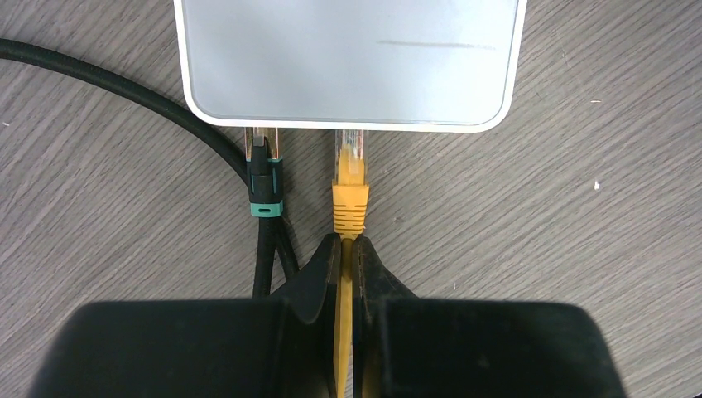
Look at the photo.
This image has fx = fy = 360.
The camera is 5.4 inches above the table.
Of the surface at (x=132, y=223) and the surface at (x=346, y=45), the surface at (x=346, y=45) is higher.
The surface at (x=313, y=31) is 0.9 inches above the table.
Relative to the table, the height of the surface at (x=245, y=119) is 0.9 inches.
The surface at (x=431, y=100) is 0.9 inches above the table.
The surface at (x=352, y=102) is 0.9 inches above the table.
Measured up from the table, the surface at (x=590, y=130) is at 0.0 inches.
